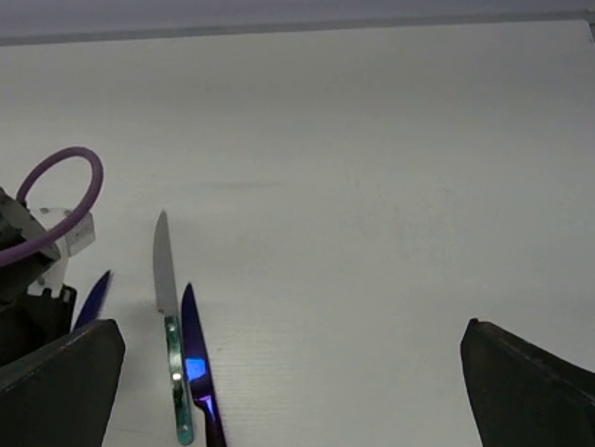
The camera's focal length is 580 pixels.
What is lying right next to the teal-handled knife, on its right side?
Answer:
A shiny dark blue knife
Distance of the teal-handled silver knife located at (172, 342) from the lens, in m?
Answer:
0.497
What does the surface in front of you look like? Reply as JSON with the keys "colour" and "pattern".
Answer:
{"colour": "white", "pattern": "plain"}
Along the viewing direction, how far away is the dark blue knife located at (207, 414), in m?
Answer:
0.461
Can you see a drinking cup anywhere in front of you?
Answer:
No, there is no drinking cup in view.
